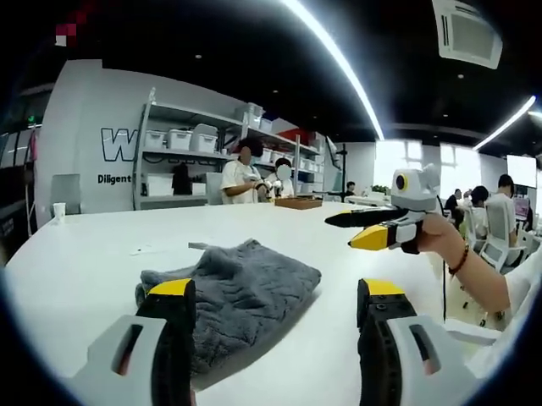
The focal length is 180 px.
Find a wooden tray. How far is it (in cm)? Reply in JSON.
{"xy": [300, 203], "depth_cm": 122.1}
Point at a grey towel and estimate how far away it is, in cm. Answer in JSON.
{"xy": [251, 287], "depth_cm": 19.8}
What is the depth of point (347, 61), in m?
1.59
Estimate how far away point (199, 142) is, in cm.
202.5
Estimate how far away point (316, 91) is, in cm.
293.0
